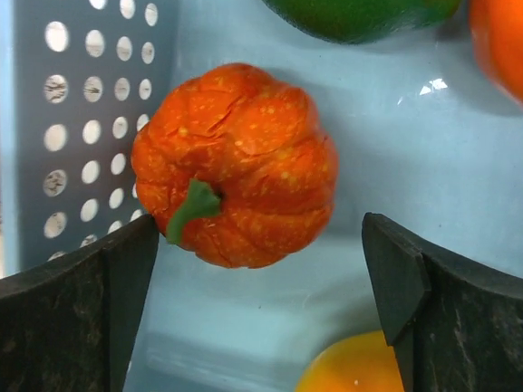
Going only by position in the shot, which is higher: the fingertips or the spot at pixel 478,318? the fingertips
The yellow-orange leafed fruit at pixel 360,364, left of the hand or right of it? right
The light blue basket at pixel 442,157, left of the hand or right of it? right
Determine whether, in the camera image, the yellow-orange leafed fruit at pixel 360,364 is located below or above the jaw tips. below
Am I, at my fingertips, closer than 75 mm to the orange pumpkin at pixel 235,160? yes
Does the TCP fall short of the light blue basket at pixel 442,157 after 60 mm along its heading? no
